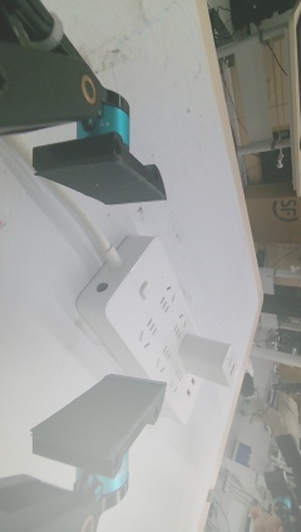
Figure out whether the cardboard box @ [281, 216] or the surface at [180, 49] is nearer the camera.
That's the surface at [180, 49].
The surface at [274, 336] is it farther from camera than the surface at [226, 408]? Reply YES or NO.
YES
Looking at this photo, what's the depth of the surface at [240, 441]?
Close to 2.88 metres.
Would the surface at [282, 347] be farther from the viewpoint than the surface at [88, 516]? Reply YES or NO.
YES
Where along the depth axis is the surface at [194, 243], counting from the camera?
About 0.36 metres.
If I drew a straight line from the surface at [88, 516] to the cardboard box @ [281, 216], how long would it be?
Close to 2.76 metres.
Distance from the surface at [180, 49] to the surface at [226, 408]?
Estimated: 0.58 metres.
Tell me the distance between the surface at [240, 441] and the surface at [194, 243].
Around 3.27 metres, point to point.
